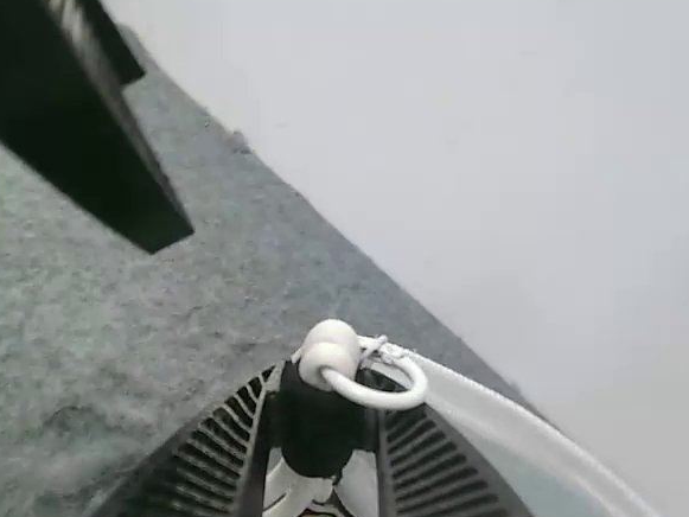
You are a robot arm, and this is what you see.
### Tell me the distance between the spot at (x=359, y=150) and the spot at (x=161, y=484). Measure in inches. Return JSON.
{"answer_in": 19.8}

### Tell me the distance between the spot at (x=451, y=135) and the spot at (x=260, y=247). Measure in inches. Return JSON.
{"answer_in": 8.2}

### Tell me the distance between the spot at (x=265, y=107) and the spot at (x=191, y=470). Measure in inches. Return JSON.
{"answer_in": 22.5}

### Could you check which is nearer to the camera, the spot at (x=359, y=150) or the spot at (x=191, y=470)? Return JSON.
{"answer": "spot at (x=191, y=470)"}

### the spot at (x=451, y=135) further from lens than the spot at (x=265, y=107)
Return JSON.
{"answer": false}

